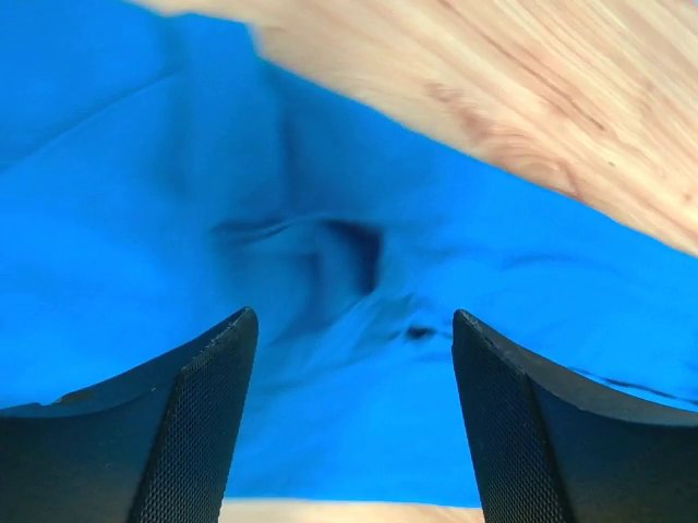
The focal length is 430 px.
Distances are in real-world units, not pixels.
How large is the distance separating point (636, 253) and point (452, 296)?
143 millimetres

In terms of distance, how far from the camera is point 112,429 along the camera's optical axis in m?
0.06

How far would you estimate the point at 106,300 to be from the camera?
0.589ft

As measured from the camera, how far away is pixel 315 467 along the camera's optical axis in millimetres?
234

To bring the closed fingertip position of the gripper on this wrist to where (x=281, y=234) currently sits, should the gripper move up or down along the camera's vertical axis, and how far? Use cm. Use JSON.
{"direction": "up", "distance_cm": 3.4}

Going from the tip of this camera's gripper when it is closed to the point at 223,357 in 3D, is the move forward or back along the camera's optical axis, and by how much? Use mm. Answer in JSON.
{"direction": "back", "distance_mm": 38}

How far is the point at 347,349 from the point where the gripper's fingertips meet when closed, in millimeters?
78

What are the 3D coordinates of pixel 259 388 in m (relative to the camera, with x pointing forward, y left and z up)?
(0.212, 0.049, -0.062)

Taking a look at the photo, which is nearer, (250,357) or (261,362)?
(250,357)

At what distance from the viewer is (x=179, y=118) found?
0.569ft

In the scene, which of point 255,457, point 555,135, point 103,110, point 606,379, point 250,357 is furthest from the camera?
point 606,379

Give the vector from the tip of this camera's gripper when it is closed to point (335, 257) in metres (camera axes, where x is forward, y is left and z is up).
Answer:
(0.060, 0.009, 0.024)

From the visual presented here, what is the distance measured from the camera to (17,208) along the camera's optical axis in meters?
0.16

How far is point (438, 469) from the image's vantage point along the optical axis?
0.876ft

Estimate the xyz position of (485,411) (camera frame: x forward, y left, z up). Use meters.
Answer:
(0.109, -0.033, -0.038)

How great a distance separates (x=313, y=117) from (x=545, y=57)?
137 mm

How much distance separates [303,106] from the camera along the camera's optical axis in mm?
190

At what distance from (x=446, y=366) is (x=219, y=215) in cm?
15.3

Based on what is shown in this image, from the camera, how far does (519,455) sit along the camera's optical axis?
8.8cm

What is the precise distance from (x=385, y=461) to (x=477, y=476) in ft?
0.47

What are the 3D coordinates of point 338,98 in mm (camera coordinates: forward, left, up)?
(194, 8, 76)

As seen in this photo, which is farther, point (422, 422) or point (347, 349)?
point (422, 422)

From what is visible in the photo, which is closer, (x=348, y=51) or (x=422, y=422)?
(x=348, y=51)

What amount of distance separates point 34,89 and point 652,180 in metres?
0.34

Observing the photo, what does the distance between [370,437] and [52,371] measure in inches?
6.29

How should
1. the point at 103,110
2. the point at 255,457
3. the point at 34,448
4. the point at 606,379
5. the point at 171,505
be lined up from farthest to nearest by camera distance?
1. the point at 606,379
2. the point at 255,457
3. the point at 103,110
4. the point at 171,505
5. the point at 34,448

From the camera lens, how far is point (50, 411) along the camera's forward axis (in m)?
0.06
